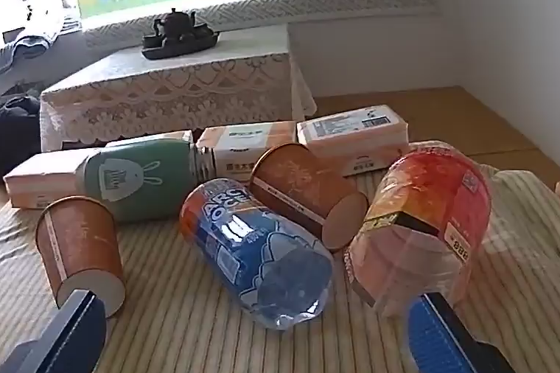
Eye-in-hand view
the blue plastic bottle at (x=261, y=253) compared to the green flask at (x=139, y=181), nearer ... The blue plastic bottle
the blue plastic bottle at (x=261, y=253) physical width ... 0.06 m
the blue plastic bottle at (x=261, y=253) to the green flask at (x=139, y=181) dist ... 0.18 m
